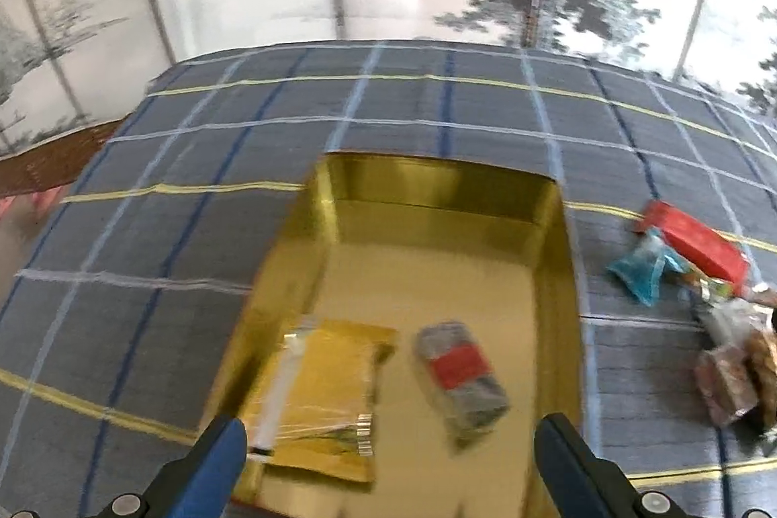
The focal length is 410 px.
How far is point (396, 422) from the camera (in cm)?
22.8
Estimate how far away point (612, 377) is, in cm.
23.4
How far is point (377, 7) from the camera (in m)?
0.848
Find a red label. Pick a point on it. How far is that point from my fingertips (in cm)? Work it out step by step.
Where the fingertips would meet: pixel (389, 414), depth: about 13.1 cm
Red label: pixel (465, 363), depth: about 20.4 cm
Ahead = object depth - fingertip depth = 20.4 - 13.1 = 7.3 cm
Right of the fingertips: about 3.7 cm
Down from the fingertips: about -0.6 cm
Distance = sqrt(ahead^2 + right^2 + down^2) = sqrt(7.3^2 + 3.7^2 + (-0.6)^2) = 8.2 cm
